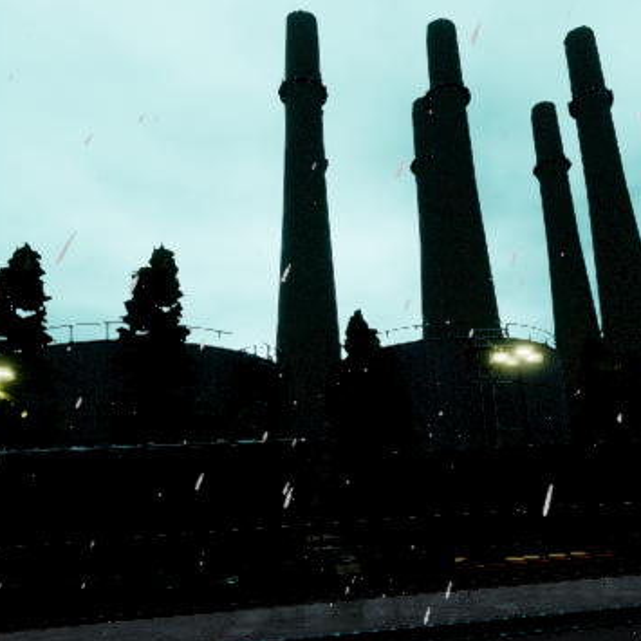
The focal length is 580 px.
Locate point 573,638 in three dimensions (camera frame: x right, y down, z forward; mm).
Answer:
(4706, 5921, 9731)

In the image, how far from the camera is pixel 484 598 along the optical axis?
13879 mm

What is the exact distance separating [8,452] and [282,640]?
11.7m

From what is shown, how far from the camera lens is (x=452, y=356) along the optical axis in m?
36.7

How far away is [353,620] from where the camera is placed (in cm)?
1249

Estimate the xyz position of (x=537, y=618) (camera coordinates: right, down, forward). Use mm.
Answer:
(4407, 6053, 10748)

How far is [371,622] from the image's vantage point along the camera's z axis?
1203 cm

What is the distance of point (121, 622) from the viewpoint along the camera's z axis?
51.7 feet

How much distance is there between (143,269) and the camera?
31.4 m

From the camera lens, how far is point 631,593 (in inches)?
494

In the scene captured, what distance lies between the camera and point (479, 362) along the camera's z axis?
36.4 m

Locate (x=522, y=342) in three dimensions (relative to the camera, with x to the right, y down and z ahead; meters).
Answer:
(14.01, 1.58, 37.72)

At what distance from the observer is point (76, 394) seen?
3461 centimetres
